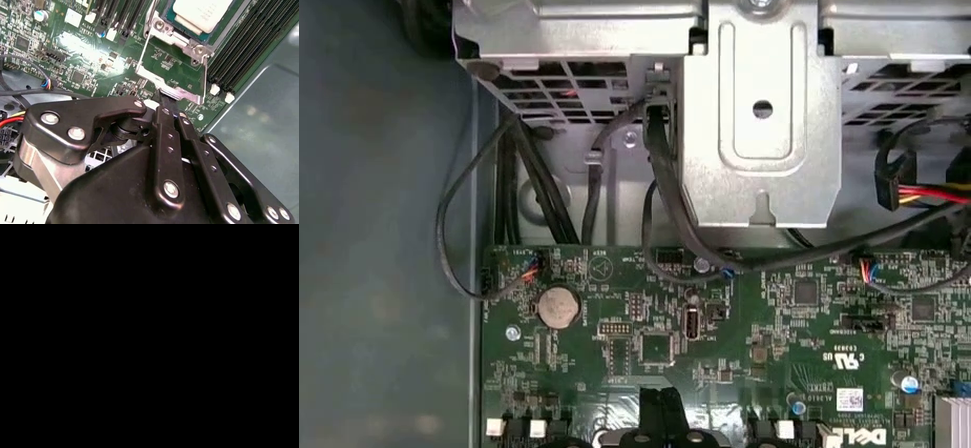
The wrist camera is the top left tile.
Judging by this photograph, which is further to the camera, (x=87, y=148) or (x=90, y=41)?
(x=90, y=41)

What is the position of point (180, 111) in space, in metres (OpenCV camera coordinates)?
(0.026, 0.001, 0.150)

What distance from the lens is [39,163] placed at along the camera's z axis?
6.8 centimetres

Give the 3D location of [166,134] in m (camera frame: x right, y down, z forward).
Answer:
(0.009, 0.012, 0.094)

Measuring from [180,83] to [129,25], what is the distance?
7.9cm

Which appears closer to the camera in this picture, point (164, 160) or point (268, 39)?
point (164, 160)

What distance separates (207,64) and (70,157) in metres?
0.168

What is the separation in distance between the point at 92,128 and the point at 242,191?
0.275ft

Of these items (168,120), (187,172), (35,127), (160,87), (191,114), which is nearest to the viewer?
(35,127)

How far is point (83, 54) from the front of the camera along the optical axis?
0.605 feet

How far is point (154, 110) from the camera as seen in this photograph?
0.130 m

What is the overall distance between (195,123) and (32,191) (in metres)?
0.188

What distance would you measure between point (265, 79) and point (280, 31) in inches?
1.83

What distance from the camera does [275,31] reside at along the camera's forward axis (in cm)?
17.6

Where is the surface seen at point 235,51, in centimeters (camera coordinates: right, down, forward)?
(8.6, -5.9, 18.3)

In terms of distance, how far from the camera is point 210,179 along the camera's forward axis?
0.250ft

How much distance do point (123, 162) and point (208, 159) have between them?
44 mm

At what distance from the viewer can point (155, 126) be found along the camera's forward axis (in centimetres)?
10.2

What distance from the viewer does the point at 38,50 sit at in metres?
0.181

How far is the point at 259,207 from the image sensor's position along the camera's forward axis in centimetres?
8.2

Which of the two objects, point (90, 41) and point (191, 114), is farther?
point (191, 114)

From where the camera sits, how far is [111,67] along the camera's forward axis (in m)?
0.192

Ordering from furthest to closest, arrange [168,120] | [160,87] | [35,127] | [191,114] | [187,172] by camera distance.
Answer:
[191,114] > [160,87] > [168,120] > [187,172] > [35,127]
